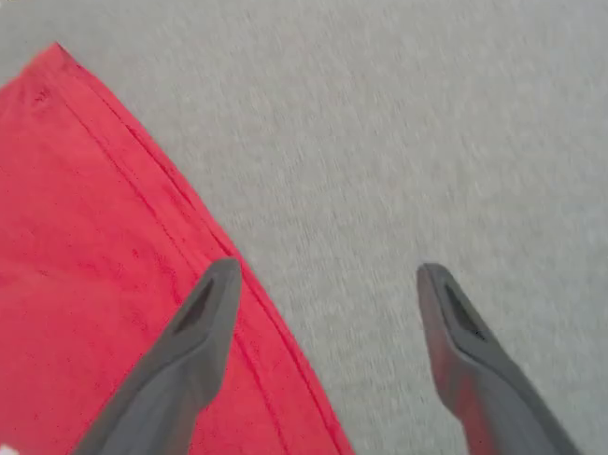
pixel (455, 172) distance to camera (m): 0.220
farther item, pixel (314, 95) vs pixel (314, 248): pixel (314, 95)
pixel (375, 322) depth estimate (m): 0.194
measured depth of pixel (521, 267) (m): 0.194
camera range to pixel (457, 117) (m): 0.235
